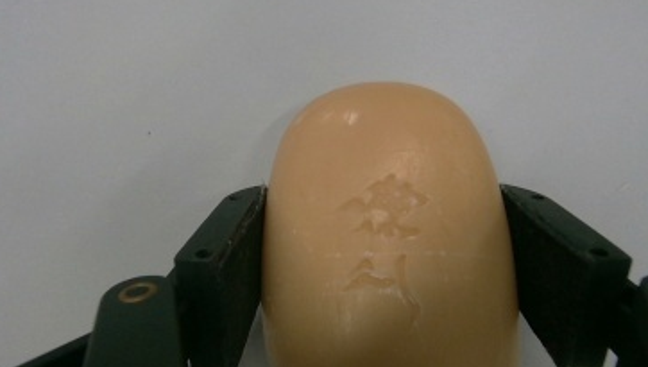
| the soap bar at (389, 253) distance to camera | 73 millimetres |
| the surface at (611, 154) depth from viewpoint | 111 millimetres |
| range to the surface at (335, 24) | 131 millimetres |
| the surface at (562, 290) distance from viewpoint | 69 millimetres |
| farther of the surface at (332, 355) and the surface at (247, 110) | the surface at (247, 110) |
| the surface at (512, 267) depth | 81 millimetres |
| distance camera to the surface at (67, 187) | 118 millimetres |
